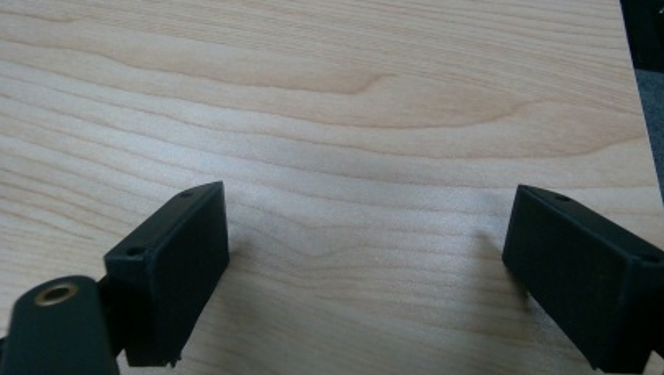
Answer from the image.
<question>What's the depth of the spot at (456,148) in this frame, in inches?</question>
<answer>Estimated at 5.6 inches.</answer>
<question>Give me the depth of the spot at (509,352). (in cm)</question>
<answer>11.4 centimetres or so.</answer>
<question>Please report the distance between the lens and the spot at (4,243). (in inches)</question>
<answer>The camera is 5.1 inches from the spot at (4,243).</answer>
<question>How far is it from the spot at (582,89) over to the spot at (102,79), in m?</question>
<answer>About 0.208 metres, straight-line.</answer>
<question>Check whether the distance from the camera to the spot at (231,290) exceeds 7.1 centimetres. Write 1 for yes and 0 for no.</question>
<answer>1</answer>
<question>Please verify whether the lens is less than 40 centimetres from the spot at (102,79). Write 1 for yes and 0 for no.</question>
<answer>1</answer>
